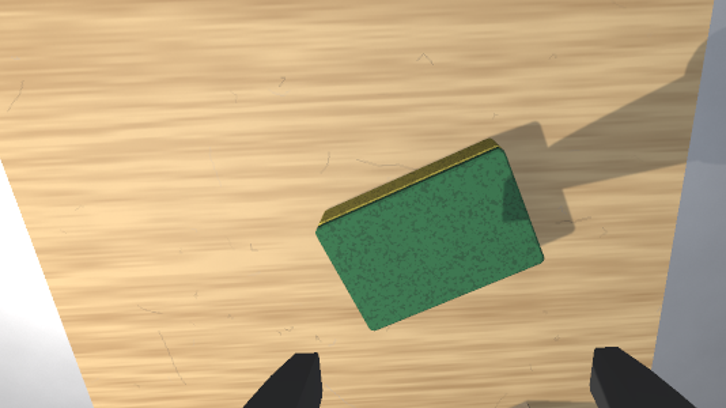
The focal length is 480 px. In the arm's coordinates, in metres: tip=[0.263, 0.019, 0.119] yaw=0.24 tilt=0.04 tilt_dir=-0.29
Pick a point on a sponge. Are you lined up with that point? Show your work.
Sponge: at (431, 235)
Where the gripper would land: (434, 244)
Offset right in the image ≈ -0.002 m
Offset up in the image ≈ 0.005 m
Image right, in the arm's axes = (cos(yaw), sin(yaw)) = (cos(0.24), sin(0.24)) = (0.971, 0.238)
Image up, in the arm's axes = (-sin(yaw), cos(yaw)) = (-0.238, 0.971)
Move = offset right × image right + offset up × image up = -0.002 × (0.971, 0.238) + 0.005 × (-0.238, 0.971) = (-0.003, 0.004) m
New position = tip + move = (0.263, 0.019) + (-0.003, 0.004) = (0.260, 0.023) m
Length of the move = √((-0.003)² + 0.004²) = 0.005 m
Lined up (within 0.02 m)? 0.005 < 0.02, so yes
